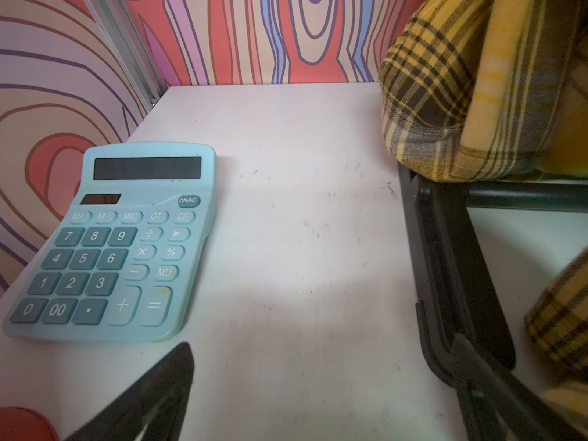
[INFO] claw tip to the blue calculator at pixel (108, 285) distance: 16 centimeters.
